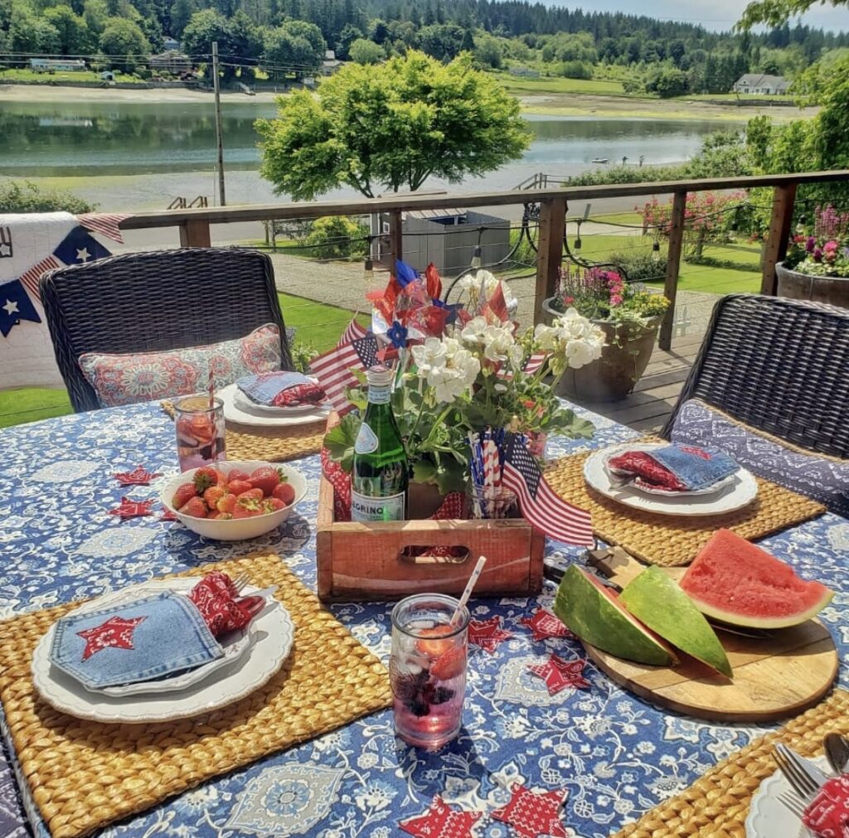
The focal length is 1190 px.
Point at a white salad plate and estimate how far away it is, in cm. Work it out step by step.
Pixel: (182, 699)
Edges: (40, 695), (289, 651)
Apparent size = sqrt((289 - 40)^2 + (695 - 651)^2) = 253 px
Actual size ≈ 28.1 cm
Depth = focal length * actual size / apparent size = 1190 * 28.1 / 253 = 132.2 cm
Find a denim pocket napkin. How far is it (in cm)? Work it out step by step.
Pixel: (133, 641)
Edges: (50, 652), (210, 632)
Apparent size = sqrt((210 - 50)^2 + (652 - 632)^2) = 161 px
Actual size ≈ 18.2 cm
Depth = focal length * actual size / apparent size = 1190 * 18.2 / 161 = 134.5 cm
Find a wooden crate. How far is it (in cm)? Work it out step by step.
Pixel: (405, 575)
Edges: (317, 552), (540, 559)
Apparent size = sqrt((540 - 317)^2 + (559 - 552)^2) = 223 px
Actual size ≈ 28.5 cm
Depth = focal length * actual size / apparent size = 1190 * 28.5 / 223 = 152.1 cm
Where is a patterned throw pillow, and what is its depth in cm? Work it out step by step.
Pixel: (180, 368)
Edges: (90, 383), (278, 351)
Apparent size = sqrt((278 - 90)^2 + (383 - 351)^2) = 191 px
Actual size ≈ 39.4 cm
Depth = focal length * actual size / apparent size = 1190 * 39.4 / 191 = 245.5 cm
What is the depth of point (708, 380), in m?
2.463
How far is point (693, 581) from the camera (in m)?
1.502
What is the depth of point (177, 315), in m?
2.620
